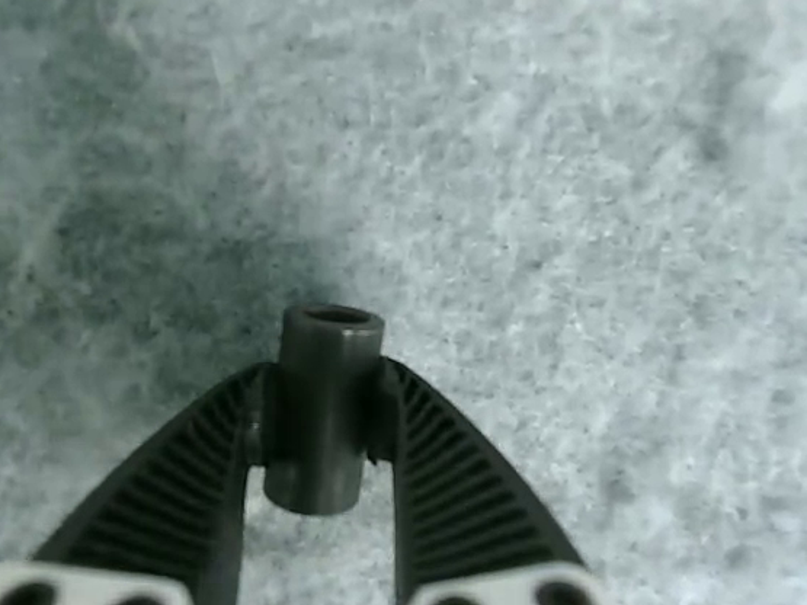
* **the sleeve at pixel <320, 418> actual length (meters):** 0.038
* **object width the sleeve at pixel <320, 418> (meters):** 0.021
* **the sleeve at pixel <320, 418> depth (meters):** 0.116
